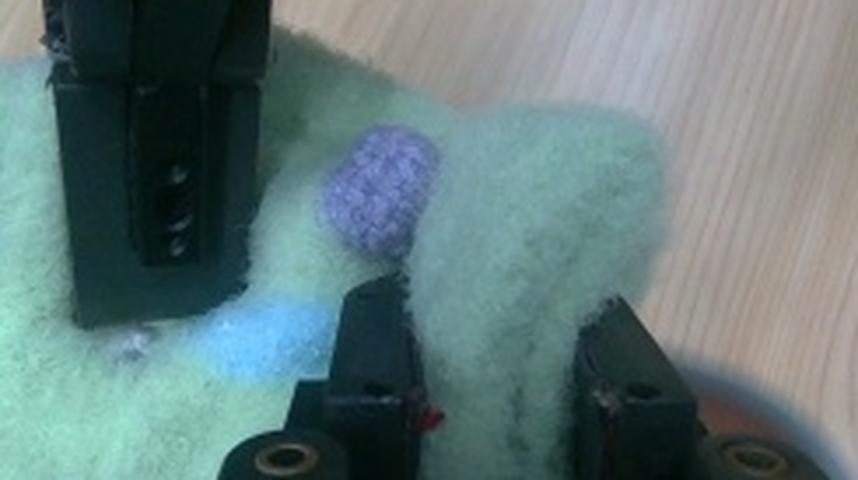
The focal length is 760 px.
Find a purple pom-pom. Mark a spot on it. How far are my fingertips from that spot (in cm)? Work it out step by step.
Where the fingertips would meet: pixel (471, 366), depth ~ 11.4 cm
Purple pom-pom: pixel (376, 190), depth ~ 9.3 cm
Ahead = object depth - fingertip depth = 9.3 - 11.4 = -2.1 cm
Right of the fingertips ~ -1.3 cm
Down from the fingertips ~ -2.3 cm
Distance = sqrt(ahead**2 + right**2 + down**2) = sqrt((-2.1)**2 + (-1.3)**2 + (-2.3)**2) = 3.4 cm
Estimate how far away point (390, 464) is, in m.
0.08
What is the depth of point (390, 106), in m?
0.10
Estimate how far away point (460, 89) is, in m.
0.29
